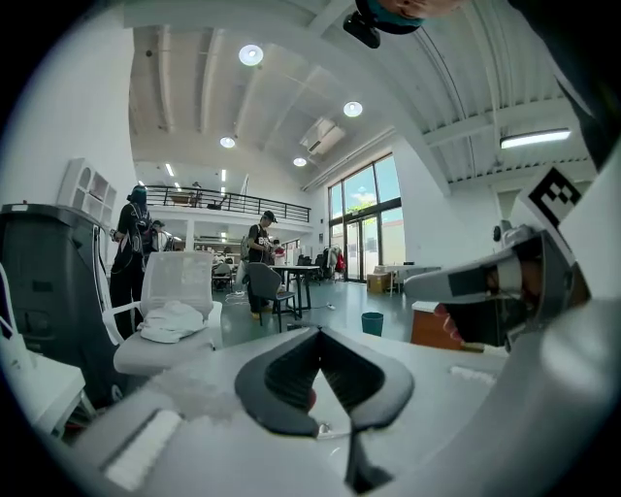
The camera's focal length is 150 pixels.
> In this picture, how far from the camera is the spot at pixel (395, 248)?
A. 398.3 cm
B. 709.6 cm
A
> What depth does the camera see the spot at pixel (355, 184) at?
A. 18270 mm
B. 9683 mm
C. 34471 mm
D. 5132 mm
D
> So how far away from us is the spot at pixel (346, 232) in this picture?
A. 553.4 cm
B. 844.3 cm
A
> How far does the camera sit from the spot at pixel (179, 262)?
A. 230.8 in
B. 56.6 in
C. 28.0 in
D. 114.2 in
C
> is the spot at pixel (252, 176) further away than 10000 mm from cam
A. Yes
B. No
B
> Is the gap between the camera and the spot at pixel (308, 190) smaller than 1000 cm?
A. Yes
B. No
A
